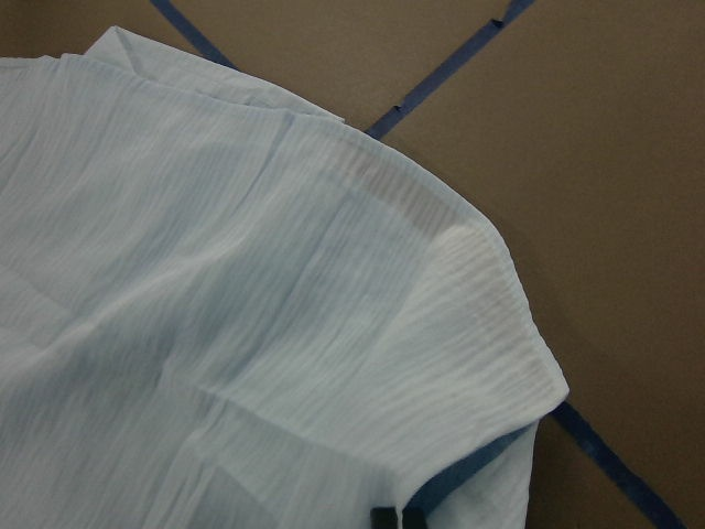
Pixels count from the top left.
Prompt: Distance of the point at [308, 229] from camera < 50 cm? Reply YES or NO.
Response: YES

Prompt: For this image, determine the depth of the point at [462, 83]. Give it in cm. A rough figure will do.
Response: The z-distance from the camera to the point at [462, 83] is 28 cm.

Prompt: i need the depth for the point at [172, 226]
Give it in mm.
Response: From where the picture was taken, the point at [172, 226] is about 292 mm away.

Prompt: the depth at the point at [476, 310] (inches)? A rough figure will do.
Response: From the viewpoint of this photo, the point at [476, 310] is 9 in away.

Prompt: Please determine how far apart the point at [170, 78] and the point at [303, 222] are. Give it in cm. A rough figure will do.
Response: The vector from the point at [170, 78] to the point at [303, 222] has a length of 15 cm.

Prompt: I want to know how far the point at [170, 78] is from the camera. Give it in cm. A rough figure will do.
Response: From where the picture was taken, the point at [170, 78] is about 33 cm away.

